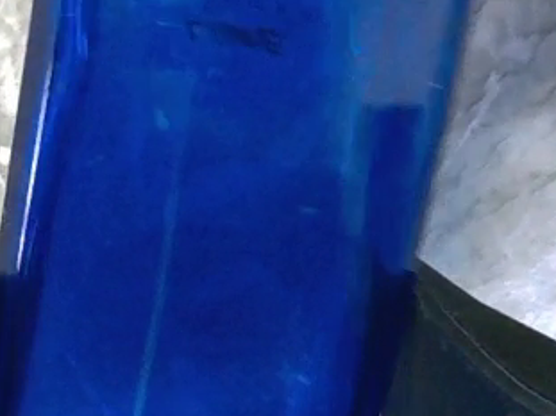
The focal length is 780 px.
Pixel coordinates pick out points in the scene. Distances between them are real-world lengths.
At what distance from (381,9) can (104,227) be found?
52mm

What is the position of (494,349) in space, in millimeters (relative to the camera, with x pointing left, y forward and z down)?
(-25, 95, 17)

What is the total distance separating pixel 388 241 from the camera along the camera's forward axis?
0.392ft

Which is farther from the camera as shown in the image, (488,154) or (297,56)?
(488,154)

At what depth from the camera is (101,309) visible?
0.384ft

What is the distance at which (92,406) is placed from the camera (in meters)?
0.119

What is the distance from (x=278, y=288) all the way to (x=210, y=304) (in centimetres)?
1.1

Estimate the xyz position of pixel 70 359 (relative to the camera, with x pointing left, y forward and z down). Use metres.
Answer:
(0.032, 0.118, 0.023)

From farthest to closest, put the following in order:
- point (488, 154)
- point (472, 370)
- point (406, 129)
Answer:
1. point (488, 154)
2. point (406, 129)
3. point (472, 370)

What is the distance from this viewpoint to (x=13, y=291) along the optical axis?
11.7 cm

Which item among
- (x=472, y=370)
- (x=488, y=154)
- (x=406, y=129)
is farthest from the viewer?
(x=488, y=154)

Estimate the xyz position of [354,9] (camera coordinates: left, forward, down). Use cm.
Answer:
(-1.1, 11.2, -2.9)

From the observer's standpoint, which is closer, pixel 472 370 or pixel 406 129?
pixel 472 370

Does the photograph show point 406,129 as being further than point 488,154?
No

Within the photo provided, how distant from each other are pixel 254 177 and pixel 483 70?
0.371 feet

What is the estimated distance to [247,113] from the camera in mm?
113

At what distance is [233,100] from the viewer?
0.113m

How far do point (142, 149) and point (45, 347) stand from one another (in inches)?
1.33

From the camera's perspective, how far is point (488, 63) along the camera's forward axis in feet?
0.675

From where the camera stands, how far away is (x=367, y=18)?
0.113m

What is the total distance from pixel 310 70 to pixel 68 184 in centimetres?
4.0

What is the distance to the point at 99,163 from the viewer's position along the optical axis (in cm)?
11.4
